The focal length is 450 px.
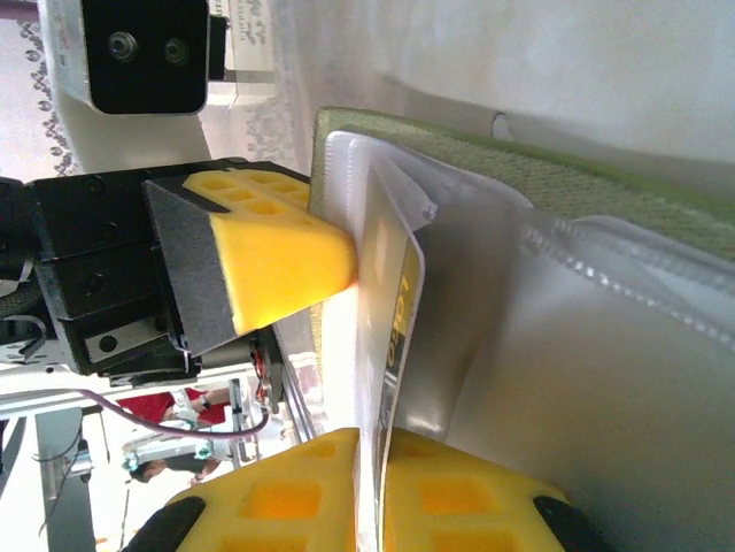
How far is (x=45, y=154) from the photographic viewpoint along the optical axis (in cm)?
61.1

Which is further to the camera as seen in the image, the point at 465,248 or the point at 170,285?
the point at 170,285

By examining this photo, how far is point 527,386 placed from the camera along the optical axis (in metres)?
0.080

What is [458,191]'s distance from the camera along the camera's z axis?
8.7 cm

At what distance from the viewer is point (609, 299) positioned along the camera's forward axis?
6.2cm

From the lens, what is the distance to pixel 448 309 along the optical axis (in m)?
0.097

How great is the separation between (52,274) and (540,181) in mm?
143

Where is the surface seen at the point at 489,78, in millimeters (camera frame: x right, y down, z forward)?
(22, -36, 81)

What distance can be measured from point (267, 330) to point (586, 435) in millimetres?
379

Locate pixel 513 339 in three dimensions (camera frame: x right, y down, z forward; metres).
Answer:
(0.027, 0.011, 0.083)

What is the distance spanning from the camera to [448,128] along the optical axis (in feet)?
0.302

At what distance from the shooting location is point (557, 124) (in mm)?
67

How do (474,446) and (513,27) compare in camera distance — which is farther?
(474,446)

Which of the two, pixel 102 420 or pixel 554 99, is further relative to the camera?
pixel 102 420

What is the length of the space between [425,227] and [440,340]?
2.6cm

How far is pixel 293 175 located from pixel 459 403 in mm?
104

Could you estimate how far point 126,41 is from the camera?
0.142 metres

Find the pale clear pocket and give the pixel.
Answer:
(597,345)
